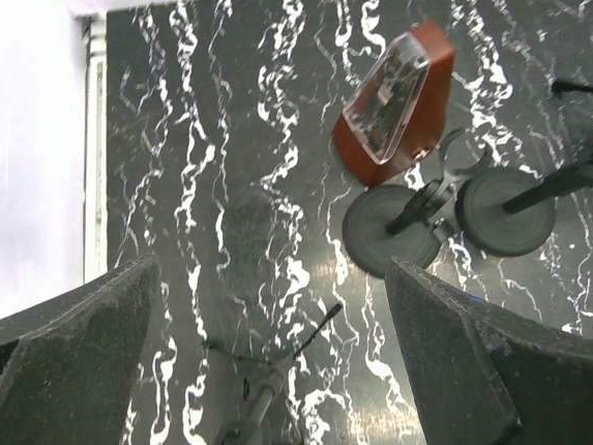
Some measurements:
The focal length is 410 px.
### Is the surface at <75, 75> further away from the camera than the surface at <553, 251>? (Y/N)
Y

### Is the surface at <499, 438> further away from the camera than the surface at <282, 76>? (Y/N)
N

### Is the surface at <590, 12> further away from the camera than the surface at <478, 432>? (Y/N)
Y

